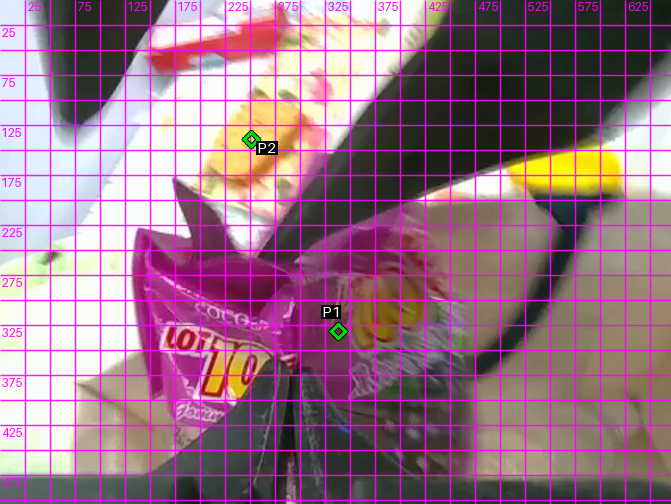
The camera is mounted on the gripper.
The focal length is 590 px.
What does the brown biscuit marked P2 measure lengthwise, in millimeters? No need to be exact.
Approximately 114 mm

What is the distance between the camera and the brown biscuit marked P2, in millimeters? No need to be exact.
Approximately 653 mm

